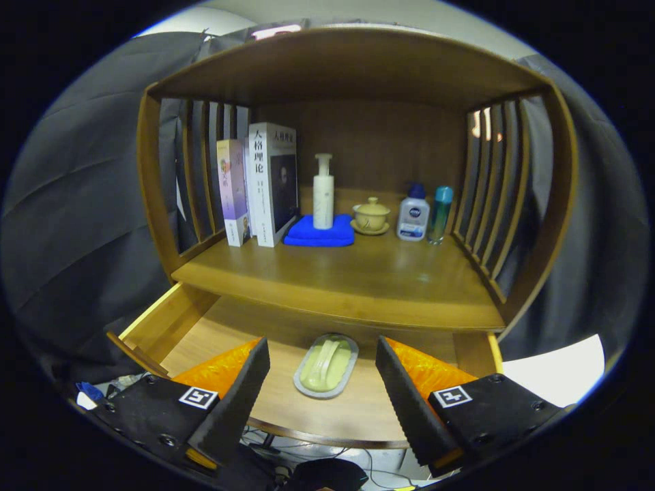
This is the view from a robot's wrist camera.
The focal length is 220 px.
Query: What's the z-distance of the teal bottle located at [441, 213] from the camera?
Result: The teal bottle located at [441, 213] sits about 407 millimeters away.
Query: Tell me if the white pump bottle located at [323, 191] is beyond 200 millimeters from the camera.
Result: Yes
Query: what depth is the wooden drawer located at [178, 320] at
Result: The wooden drawer located at [178, 320] sits about 303 millimeters away.
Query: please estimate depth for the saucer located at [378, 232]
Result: Around 458 millimeters.
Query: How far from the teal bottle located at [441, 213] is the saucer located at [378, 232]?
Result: About 141 millimeters, straight-line.
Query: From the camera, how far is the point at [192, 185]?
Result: The point at [192, 185] sits about 343 millimeters away.
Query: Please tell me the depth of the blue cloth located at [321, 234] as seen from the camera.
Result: 418 millimeters, roughly.
